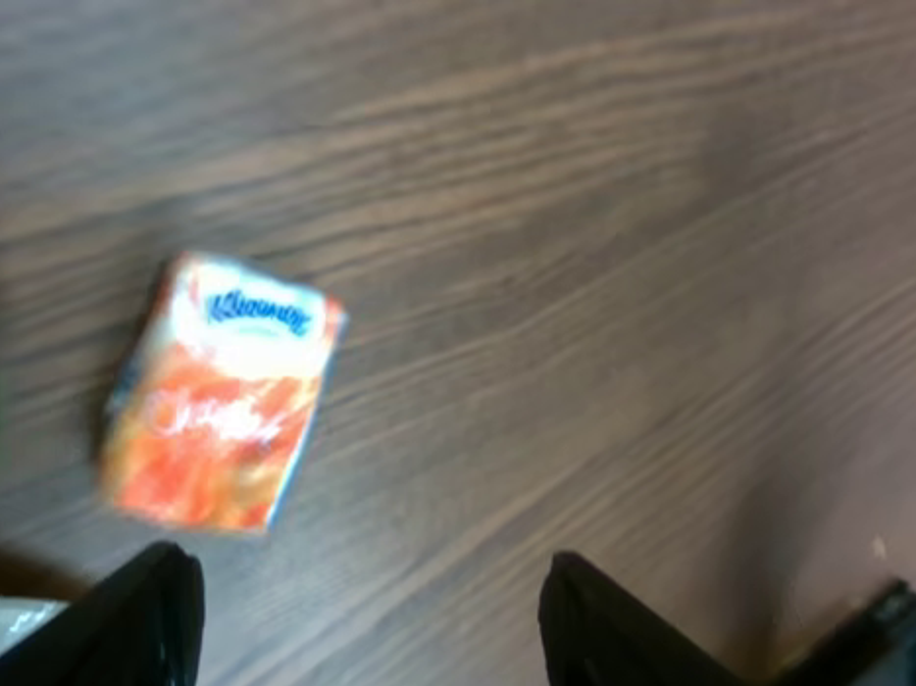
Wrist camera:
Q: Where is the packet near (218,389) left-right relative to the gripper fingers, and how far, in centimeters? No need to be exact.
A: 4 centimeters to the left
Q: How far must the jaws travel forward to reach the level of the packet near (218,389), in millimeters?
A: about 79 millimeters
